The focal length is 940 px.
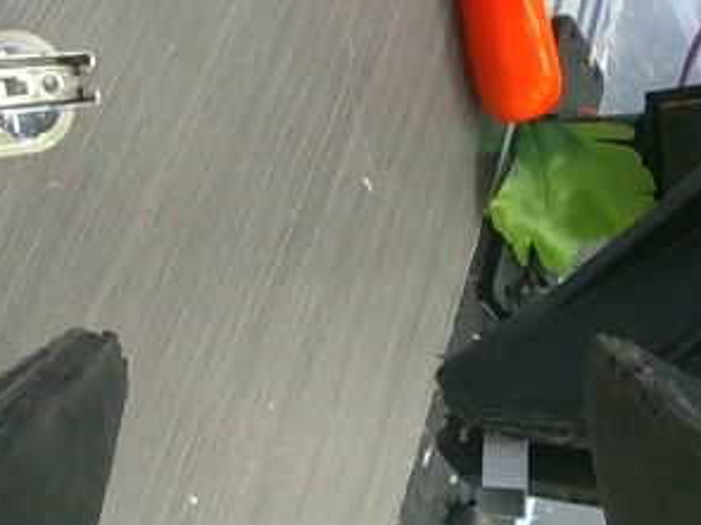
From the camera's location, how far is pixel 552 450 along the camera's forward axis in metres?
0.175

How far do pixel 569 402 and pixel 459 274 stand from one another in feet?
1.052

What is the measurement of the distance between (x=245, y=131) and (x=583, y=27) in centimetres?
33.3

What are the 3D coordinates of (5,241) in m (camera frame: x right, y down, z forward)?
(-0.101, -0.006, 0.277)

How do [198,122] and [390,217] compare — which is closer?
[198,122]

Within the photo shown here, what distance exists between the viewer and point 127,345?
312mm

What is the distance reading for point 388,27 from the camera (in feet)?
1.418

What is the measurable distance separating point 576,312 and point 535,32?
0.325 metres

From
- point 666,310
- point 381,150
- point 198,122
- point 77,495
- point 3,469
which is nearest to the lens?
point 3,469

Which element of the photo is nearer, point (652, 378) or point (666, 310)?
point (652, 378)

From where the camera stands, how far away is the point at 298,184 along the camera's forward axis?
14.99 inches

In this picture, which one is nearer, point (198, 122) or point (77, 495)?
point (77, 495)

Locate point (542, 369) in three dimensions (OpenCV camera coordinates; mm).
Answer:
(35, 19, 168)

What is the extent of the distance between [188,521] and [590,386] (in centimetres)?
22.5

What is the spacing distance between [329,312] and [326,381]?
29mm

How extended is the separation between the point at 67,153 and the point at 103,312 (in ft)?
0.171

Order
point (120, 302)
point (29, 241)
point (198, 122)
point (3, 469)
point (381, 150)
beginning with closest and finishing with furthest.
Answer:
point (3, 469) → point (29, 241) → point (120, 302) → point (198, 122) → point (381, 150)

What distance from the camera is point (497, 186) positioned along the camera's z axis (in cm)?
51.0

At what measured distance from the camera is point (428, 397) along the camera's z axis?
459mm

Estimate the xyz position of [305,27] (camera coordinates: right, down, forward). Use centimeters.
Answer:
(-1.9, -9.8, 38.5)

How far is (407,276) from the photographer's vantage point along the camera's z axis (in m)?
0.444

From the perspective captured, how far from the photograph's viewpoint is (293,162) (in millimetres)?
379

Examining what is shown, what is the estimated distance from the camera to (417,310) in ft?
1.475
